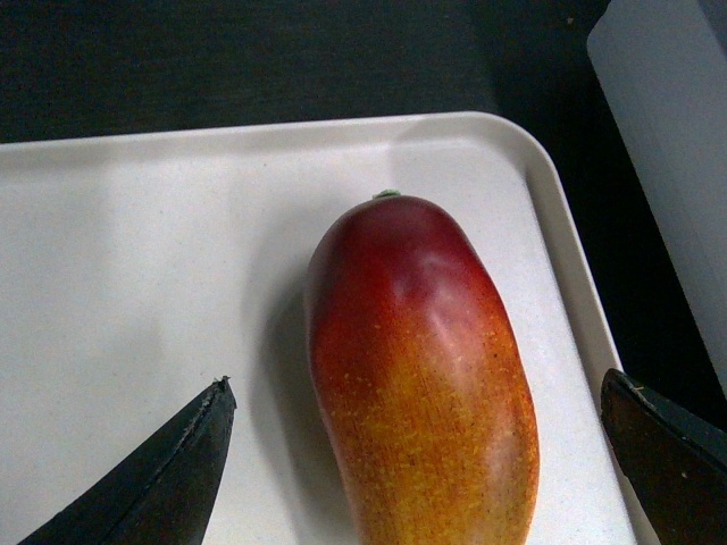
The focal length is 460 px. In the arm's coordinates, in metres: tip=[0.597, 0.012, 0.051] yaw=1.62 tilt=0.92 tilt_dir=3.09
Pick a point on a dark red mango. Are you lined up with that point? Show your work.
Dark red mango: pixel (420, 363)
Where the gripper would land if it went straight down: (408, 390)
Offset right in the image ≈ 0.003 m
Offset up in the image ≈ 0.006 m
Image right, in the arm's axes = (cos(yaw), sin(yaw)) = (cos(1.62), sin(1.62)) = (-0.049, 0.999)
Image up, in the arm's axes = (-sin(yaw), cos(yaw)) = (-0.999, -0.049)
Move = offset right × image right + offset up × image up = 0.003 × (-0.049, 0.999) + 0.006 × (-0.999, -0.049) = (-0.006, 0.003) m
Goal = tip + move = (0.597, 0.012) + (-0.006, 0.003) = (0.591, 0.015) m
Length of the move = √((-0.006)² + 0.003²) = 0.007 m
Lined up (within 0.02 m)? 0.007 < 0.02, so yes
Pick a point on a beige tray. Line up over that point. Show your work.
Beige tray: pixel (135, 228)
Where the gripper would land if it went straight down: (408, 390)
Offset right in the image ≈ -0.090 m
Offset up in the image ≈ 0.067 m
Image right, in the arm's axes = (cos(yaw), sin(yaw)) = (cos(1.62), sin(1.62)) = (-0.049, 0.999)
Image up, in the arm's axes = (-sin(yaw), cos(yaw)) = (-0.999, -0.049)
Move = offset right × image right + offset up × image up = -0.090 × (-0.049, 0.999) + 0.067 × (-0.999, -0.049) = (-0.063, -0.093) m
Goal = tip + move = (0.597, 0.012) + (-0.063, -0.093) = (0.534, -0.081) m
Length of the move = √((-0.063)² + (-0.093)²) = 0.112 m
Lined up already (within 0.02 m)? 0.112 ≥ 0.02, so no
